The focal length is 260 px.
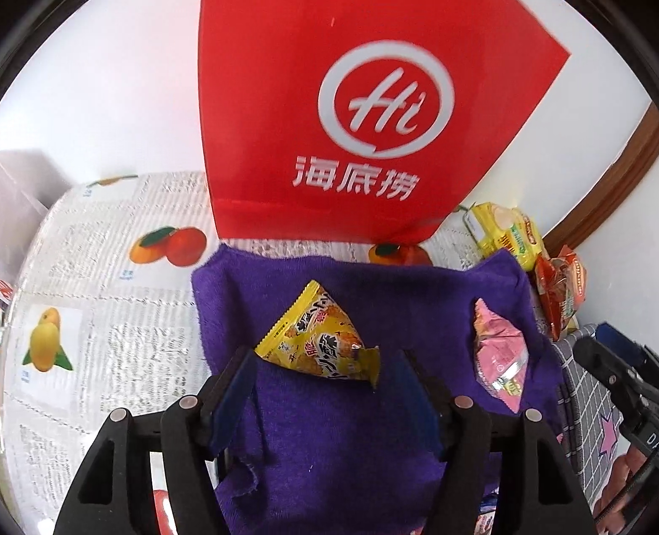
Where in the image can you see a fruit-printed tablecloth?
(99, 295)

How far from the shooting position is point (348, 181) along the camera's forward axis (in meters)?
0.185

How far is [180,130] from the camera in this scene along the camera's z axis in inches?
8.96

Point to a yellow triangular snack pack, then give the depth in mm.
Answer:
[320,337], 152 mm

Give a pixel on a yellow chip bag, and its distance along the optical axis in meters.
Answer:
(507, 236), 0.282 meters

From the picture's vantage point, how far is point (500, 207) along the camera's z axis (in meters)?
0.306

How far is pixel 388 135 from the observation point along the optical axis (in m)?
0.150

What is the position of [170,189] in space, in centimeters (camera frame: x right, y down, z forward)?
(-18.4, -9.4, 25.2)

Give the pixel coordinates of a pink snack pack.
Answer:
(501, 354)

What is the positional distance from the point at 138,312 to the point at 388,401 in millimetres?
216

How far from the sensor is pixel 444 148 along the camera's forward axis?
0.159 m

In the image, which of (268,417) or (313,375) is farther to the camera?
(313,375)

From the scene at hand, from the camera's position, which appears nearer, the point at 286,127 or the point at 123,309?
the point at 286,127

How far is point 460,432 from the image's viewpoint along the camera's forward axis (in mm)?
58

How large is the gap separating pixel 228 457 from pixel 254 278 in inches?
4.96

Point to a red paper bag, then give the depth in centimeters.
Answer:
(351, 119), 13.9 centimeters

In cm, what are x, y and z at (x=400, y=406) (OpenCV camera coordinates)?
(5.7, 10.8, 17.7)

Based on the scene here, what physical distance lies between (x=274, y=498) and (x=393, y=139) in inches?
10.00

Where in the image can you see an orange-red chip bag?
(562, 291)

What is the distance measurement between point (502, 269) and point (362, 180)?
0.208 metres

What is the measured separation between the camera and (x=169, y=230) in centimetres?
22.3

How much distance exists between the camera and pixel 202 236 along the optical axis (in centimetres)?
22.9
